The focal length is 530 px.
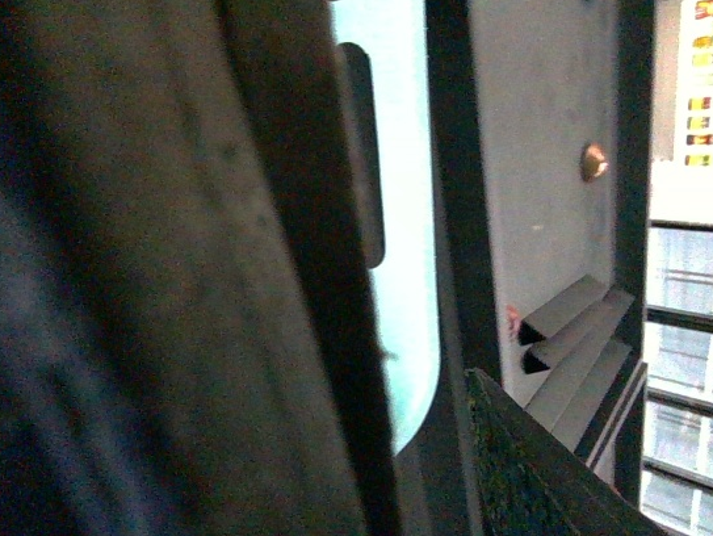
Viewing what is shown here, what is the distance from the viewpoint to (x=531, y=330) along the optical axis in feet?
2.860

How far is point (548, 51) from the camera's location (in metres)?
0.808

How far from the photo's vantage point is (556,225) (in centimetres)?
90.8

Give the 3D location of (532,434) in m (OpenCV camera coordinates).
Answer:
(0.028, 0.026, 0.083)

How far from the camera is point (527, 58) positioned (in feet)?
2.480

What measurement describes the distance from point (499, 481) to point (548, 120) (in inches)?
33.05

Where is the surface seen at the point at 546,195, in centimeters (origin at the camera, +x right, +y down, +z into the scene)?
(31.2, -11.9, 86.1)

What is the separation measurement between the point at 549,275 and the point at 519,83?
1.120 ft

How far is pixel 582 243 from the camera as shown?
3.387 feet

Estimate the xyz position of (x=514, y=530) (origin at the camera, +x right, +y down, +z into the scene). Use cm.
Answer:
(2.5, 4.1, 8.1)

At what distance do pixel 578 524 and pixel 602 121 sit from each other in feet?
3.666

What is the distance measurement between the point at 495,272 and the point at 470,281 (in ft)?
0.106

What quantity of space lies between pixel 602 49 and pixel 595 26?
5.9cm

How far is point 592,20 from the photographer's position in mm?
936

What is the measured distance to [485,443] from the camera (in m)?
0.093

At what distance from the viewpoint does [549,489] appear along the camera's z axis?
7.2 cm

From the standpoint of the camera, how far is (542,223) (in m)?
0.866
